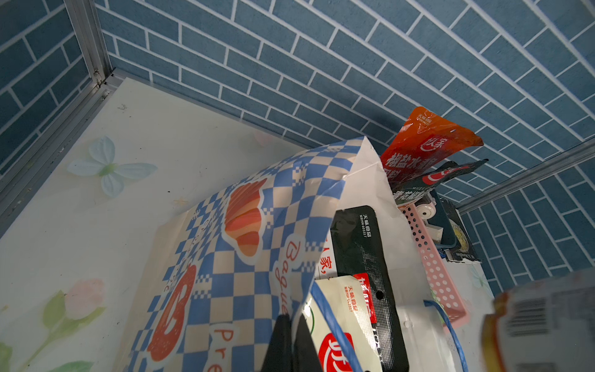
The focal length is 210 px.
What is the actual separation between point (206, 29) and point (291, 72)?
18.4 cm

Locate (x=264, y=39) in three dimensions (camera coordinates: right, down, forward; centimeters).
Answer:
(-5.5, -29.8, 42.1)

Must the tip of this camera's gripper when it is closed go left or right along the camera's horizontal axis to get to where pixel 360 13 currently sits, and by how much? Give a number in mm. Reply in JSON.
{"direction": "right", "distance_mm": 125}

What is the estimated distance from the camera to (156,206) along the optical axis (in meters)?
0.362

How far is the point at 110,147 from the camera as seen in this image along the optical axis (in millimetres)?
377

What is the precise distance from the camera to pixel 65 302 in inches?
10.45

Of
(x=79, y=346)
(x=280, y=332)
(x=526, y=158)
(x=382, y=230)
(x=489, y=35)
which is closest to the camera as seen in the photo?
(x=280, y=332)

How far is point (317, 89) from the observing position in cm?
49.3

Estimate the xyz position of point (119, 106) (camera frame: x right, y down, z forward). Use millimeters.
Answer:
(-349, -173, 421)

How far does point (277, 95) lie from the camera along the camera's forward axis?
509 mm

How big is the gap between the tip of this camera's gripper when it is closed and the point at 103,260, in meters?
0.342

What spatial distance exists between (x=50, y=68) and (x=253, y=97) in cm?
36.7

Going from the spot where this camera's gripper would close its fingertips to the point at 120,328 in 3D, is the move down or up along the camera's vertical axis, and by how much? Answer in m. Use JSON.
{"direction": "down", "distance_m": 0.111}

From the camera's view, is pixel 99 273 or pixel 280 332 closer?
pixel 280 332

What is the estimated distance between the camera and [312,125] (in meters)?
0.572

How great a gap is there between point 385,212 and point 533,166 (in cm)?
84.0

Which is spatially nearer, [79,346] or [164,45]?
[79,346]

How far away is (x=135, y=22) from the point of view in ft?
1.358

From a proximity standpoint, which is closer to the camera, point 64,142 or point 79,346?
point 79,346

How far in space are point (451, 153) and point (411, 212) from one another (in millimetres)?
164

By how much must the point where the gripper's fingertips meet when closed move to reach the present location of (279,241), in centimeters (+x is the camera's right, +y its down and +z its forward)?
(-0.8, -2.3, 4.1)

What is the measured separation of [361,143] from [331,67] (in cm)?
31.6

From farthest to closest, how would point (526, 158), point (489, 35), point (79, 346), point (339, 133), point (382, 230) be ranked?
point (526, 158), point (339, 133), point (489, 35), point (79, 346), point (382, 230)

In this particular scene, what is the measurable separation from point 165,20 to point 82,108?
232 millimetres

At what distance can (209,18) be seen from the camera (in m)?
0.402

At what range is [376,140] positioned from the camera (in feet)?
1.986

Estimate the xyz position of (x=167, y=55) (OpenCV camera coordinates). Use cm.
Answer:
(-27.3, -29.1, 45.7)
